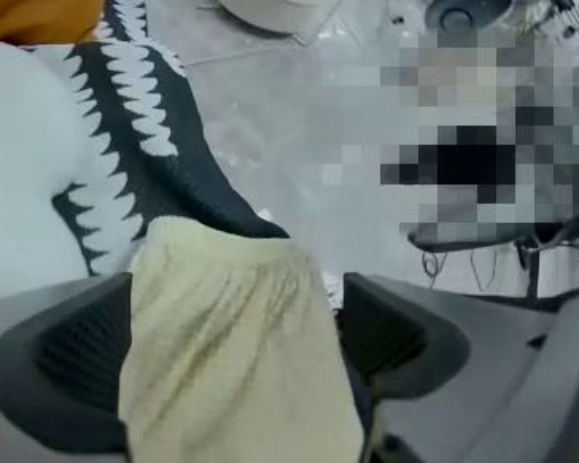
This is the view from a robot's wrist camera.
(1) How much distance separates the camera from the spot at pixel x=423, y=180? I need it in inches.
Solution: 7 in.
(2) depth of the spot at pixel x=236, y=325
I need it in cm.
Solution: 14 cm.
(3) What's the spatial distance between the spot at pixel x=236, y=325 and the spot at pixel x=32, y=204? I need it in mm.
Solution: 137 mm.
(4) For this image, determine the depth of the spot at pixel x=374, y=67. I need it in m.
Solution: 1.09 m.
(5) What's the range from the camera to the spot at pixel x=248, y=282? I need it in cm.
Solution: 14 cm.
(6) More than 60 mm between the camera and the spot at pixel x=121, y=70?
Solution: Yes.
